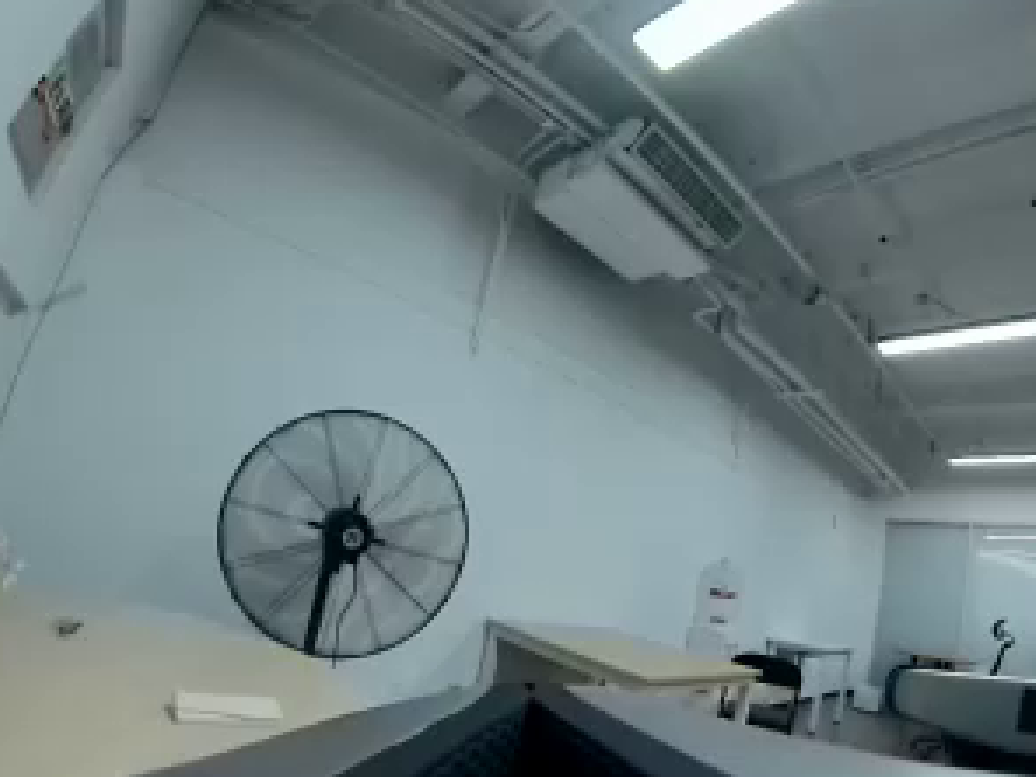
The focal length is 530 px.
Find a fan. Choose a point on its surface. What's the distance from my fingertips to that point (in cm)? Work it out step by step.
Where the fingertips would meet: at (558, 660), depth: about 11.0 cm
Fan: at (337, 519), depth: about 163.1 cm
Ahead = object depth - fingertip depth = 163.1 - 11.0 = 152.1 cm
Right of the fingertips: about -60.2 cm
Down from the fingertips: about 27.3 cm
Total distance = sqrt(ahead^2 + right^2 + down^2) = sqrt(152.1^2 + (-60.2)^2 + 27.3^2) = 165.8 cm
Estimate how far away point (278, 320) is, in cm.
216.3
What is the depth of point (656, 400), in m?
3.650
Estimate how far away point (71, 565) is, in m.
1.585
